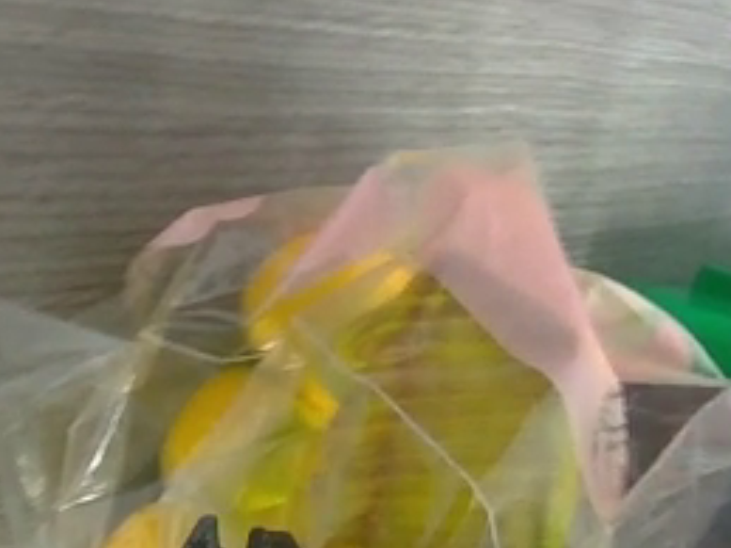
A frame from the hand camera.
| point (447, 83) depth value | 10.8 inches |
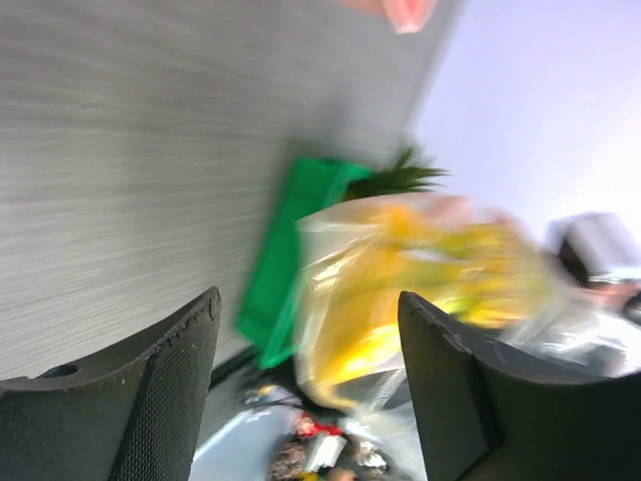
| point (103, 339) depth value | 11.3 inches |
